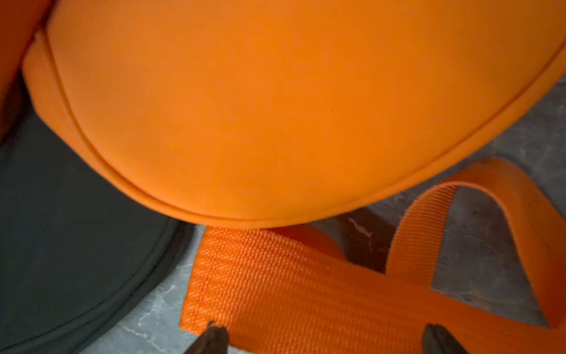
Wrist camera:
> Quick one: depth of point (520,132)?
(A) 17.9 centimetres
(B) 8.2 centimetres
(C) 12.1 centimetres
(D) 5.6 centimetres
C
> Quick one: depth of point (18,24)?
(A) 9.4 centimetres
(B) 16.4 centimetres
B
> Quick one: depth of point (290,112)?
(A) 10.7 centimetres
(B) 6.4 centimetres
A
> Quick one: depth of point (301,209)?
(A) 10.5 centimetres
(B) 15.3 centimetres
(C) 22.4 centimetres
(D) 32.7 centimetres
A
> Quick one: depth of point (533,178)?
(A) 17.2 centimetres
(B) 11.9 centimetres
B
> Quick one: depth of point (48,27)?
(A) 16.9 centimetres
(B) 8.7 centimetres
A
